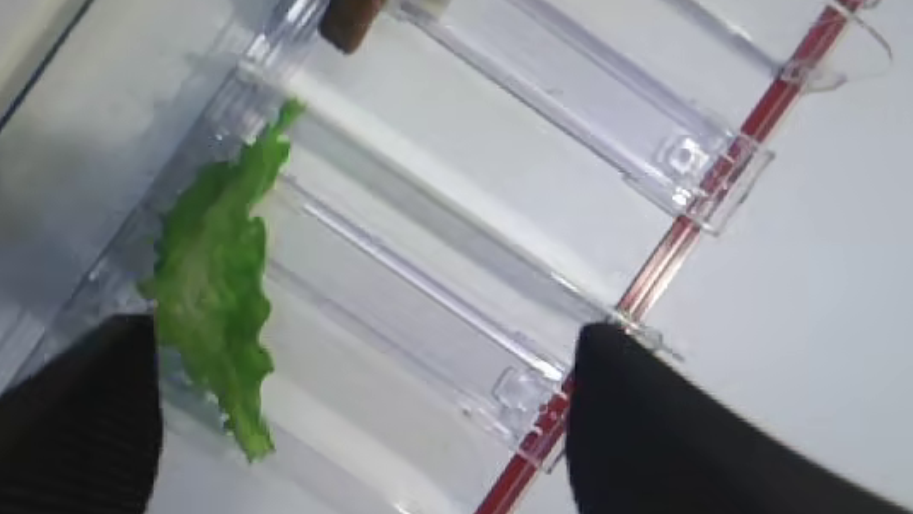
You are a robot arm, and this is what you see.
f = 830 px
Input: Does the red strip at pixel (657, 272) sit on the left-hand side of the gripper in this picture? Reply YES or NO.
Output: NO
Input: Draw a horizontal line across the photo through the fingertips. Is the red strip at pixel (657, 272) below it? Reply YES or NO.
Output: NO
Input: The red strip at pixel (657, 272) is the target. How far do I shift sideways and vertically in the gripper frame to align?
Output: right by 11.0 centimetres / down by 7.9 centimetres
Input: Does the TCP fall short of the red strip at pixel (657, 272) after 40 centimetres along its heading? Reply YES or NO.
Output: NO
